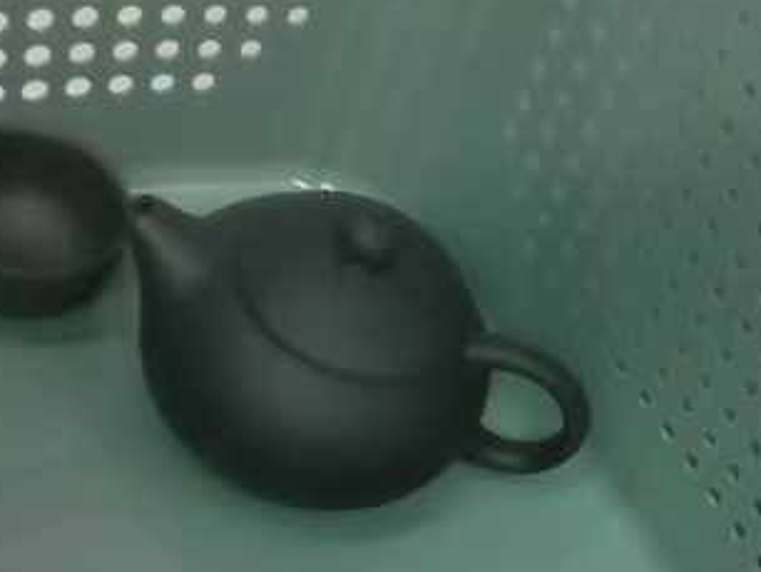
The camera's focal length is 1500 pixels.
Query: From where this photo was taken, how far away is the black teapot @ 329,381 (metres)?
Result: I'd say 0.337 m.
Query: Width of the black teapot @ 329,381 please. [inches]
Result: I'd say 3.5 in.
